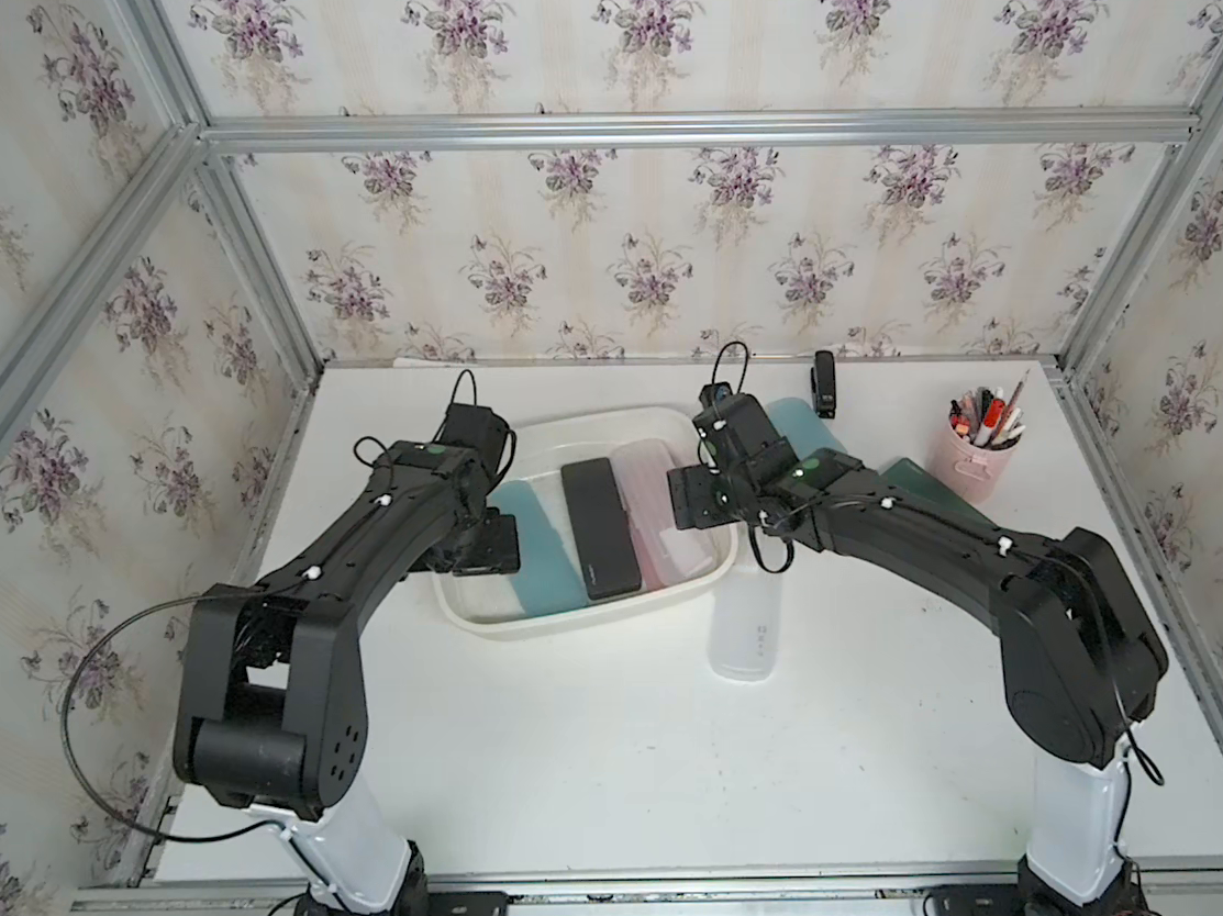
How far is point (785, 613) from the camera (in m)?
0.964
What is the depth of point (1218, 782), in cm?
85.4
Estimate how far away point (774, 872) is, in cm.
80.3
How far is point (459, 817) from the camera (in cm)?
95.5
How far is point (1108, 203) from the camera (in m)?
1.071
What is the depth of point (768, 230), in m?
1.109
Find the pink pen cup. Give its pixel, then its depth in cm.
(984, 427), 101.1 cm
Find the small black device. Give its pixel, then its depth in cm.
(824, 378), 118.4 cm
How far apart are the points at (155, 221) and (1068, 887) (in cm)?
105.2
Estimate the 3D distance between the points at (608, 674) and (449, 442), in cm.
34.9
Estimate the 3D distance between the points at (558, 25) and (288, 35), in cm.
29.9
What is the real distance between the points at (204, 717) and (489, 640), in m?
0.467
